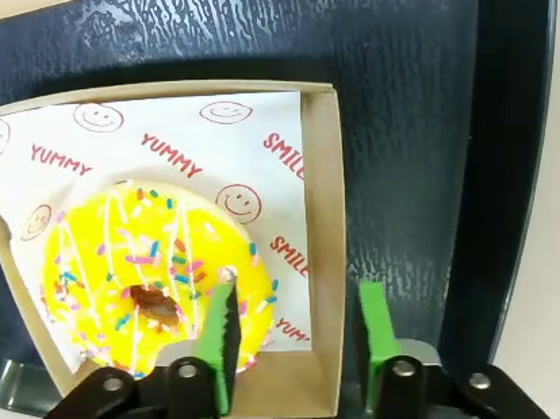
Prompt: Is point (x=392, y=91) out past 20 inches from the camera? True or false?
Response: false

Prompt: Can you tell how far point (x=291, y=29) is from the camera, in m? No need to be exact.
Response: 0.16

